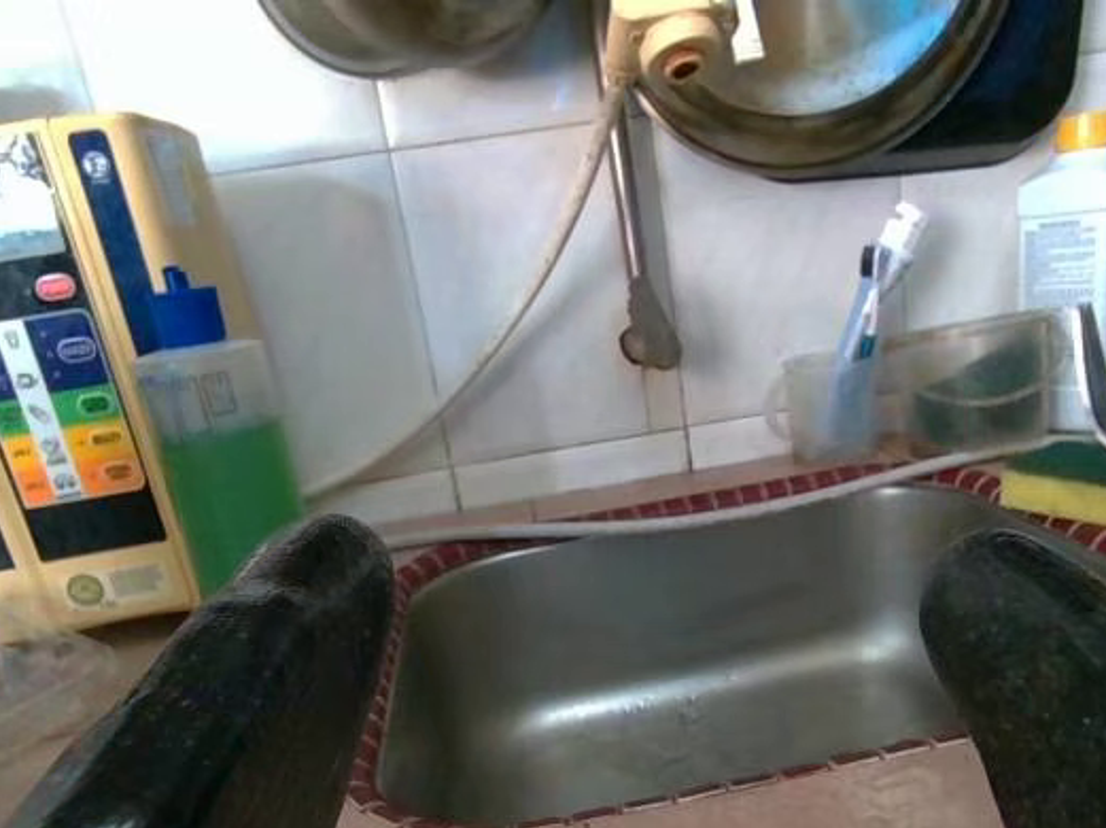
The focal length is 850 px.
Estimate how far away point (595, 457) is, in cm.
69.7
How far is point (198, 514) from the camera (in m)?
0.41
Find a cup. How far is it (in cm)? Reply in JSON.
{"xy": [833, 404], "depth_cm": 64.6}
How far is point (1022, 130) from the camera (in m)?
0.64
